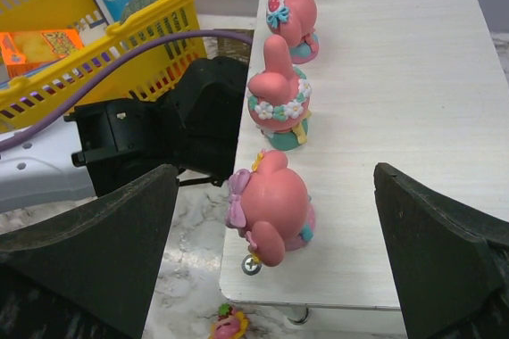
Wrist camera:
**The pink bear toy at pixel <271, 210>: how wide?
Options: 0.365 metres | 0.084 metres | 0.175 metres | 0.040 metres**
0.040 metres

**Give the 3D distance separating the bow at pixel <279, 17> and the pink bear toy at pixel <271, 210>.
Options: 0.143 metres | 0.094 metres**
0.143 metres

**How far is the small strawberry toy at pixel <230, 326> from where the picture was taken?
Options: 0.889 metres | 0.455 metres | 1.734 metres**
0.455 metres

